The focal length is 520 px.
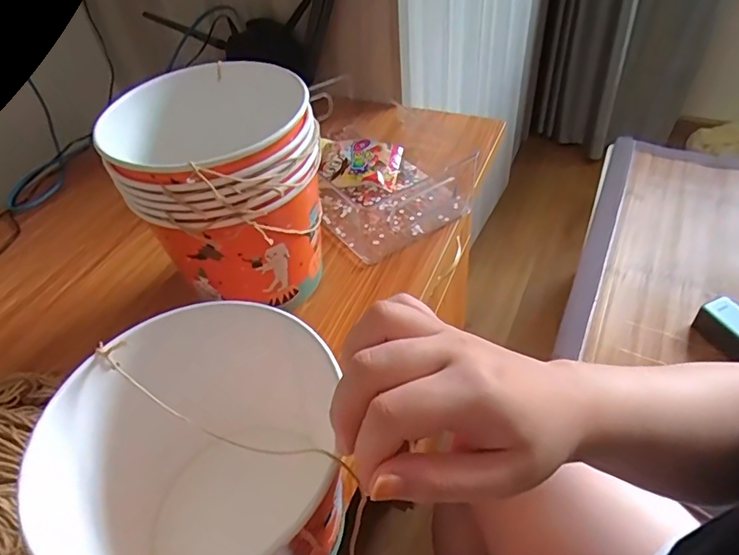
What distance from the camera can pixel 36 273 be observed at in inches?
22.37

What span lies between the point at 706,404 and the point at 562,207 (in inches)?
53.01

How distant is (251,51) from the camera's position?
734 millimetres

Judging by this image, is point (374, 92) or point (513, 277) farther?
point (513, 277)

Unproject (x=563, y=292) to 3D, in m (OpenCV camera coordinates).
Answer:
(0.570, 0.044, 1.517)

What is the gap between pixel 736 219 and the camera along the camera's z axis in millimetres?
1022

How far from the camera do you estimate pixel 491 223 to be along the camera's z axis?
1.561 m

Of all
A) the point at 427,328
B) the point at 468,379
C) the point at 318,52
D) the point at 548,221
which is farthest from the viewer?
the point at 548,221

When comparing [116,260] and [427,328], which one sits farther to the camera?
[116,260]

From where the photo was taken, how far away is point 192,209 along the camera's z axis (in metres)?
0.362

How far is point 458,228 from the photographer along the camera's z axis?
578mm

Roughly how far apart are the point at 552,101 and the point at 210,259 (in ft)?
5.103

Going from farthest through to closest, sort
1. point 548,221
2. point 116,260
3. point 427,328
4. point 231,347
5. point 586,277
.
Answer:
point 548,221 → point 586,277 → point 116,260 → point 231,347 → point 427,328

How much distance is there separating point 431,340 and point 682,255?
0.919 meters

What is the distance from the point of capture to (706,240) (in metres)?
0.989

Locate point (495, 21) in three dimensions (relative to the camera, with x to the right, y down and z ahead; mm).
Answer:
(247, -499, 1008)

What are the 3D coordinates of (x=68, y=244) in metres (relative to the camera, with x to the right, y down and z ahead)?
(-0.346, -0.038, 0.594)

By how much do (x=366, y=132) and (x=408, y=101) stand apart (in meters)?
0.104

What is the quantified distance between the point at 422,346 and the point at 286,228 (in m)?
0.222

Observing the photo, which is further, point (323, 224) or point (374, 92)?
point (374, 92)

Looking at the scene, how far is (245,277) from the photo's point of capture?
0.439 meters

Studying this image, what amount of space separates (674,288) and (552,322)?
62.1 cm

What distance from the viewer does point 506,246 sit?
1567mm
